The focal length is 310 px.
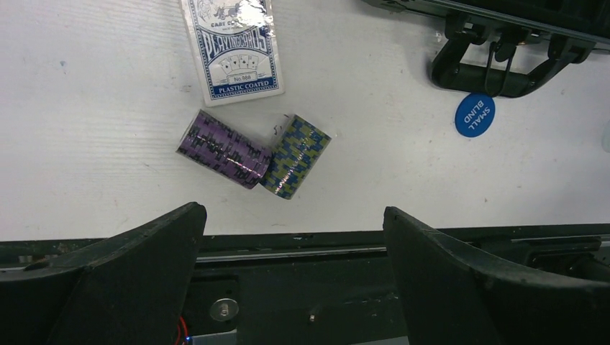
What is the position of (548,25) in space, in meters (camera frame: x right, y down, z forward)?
(0.212, -0.130, 0.265)

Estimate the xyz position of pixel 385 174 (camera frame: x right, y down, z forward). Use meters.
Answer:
(0.089, -0.002, 0.334)

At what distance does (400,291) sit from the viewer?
0.402 ft

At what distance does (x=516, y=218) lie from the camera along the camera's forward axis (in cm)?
41.2

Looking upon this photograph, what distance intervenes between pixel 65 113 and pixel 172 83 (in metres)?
0.084

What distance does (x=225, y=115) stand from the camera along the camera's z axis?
270 millimetres

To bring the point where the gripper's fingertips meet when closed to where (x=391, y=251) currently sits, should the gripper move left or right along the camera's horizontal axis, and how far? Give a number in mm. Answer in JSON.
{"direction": "right", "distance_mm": 43}

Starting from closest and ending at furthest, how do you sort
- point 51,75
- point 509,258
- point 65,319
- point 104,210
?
point 65,319 → point 51,75 → point 104,210 → point 509,258

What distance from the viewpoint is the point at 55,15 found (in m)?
0.217

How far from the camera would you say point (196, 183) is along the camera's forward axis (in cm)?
28.5

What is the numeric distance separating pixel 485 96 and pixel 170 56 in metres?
0.311

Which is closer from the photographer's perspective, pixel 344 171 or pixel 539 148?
pixel 344 171

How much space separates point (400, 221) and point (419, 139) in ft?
0.753

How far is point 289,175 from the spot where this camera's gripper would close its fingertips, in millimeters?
115

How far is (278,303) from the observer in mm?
355

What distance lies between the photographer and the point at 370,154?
321 mm

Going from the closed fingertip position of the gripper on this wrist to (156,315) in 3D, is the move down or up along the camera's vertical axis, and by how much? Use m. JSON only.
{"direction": "down", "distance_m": 0.029}

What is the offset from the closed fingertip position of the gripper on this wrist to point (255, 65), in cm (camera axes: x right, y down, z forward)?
(-3.2, -10.5, 9.7)

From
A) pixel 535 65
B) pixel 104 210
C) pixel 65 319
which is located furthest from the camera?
pixel 535 65

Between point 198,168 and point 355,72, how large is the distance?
169 millimetres

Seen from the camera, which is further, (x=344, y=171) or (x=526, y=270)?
(x=344, y=171)

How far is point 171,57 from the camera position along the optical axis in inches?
9.63

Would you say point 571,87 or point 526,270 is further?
point 571,87

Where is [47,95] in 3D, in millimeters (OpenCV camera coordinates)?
(-193, -61, 232)

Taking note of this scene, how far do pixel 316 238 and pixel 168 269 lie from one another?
0.243 metres

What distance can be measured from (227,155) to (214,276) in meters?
0.146

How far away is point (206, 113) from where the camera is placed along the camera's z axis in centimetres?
24.7
